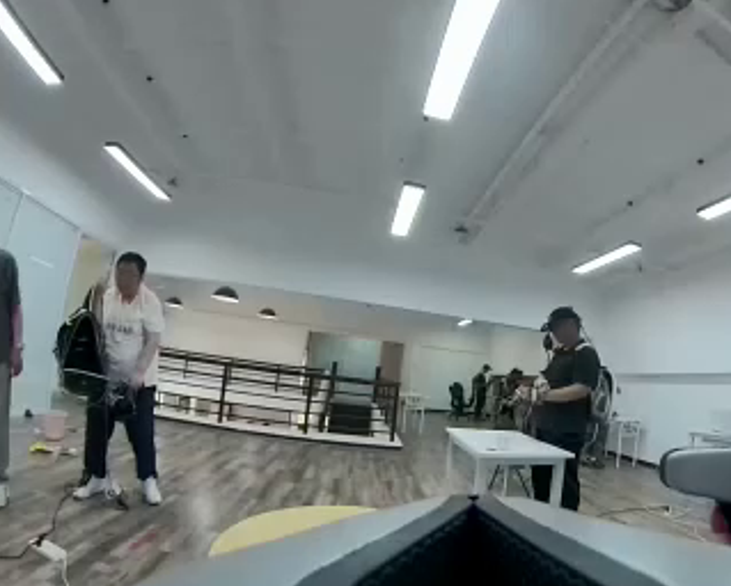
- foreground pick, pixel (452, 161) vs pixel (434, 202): Pixel (452, 161)
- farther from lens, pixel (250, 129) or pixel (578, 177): Pixel (250, 129)
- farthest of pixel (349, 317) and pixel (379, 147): Pixel (349, 317)
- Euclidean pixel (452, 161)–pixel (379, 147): 0.86 m
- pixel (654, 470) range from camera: 3.44 m
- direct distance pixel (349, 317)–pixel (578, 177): 4.55 m
